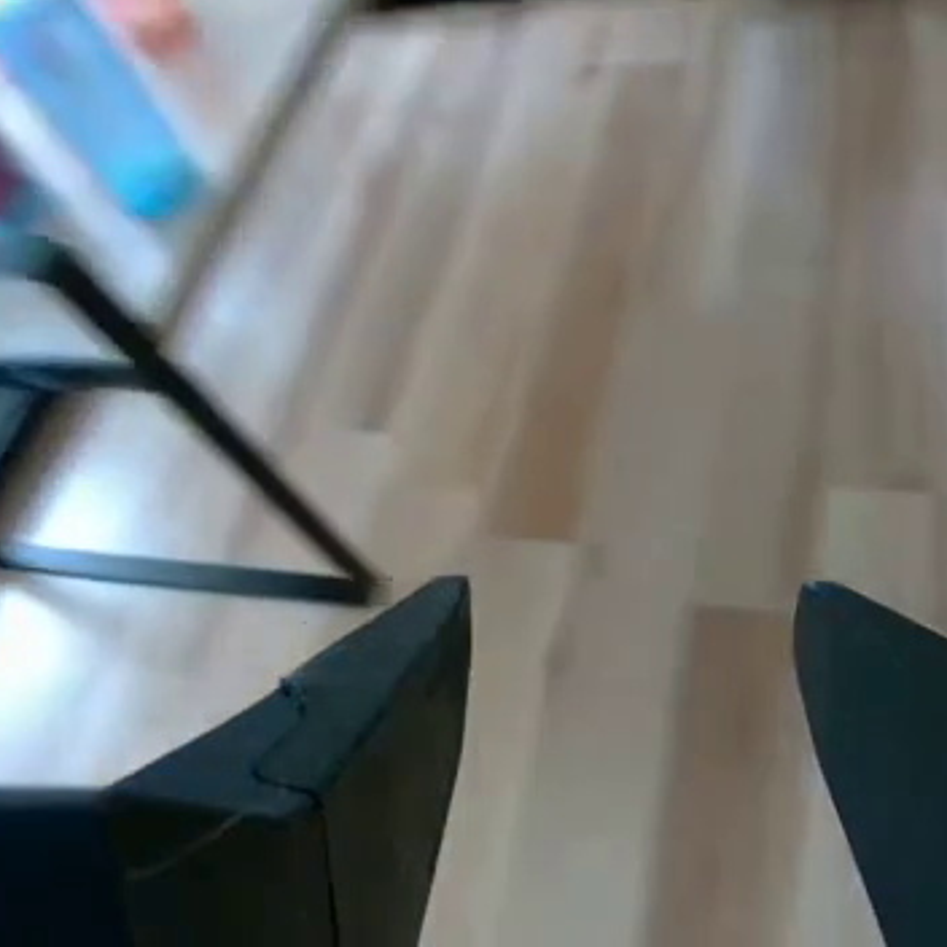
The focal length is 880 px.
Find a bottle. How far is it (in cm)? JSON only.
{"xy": [41, 30], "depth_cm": 19.4}
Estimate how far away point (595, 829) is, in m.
0.262
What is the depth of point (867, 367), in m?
0.329
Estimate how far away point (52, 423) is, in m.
0.412
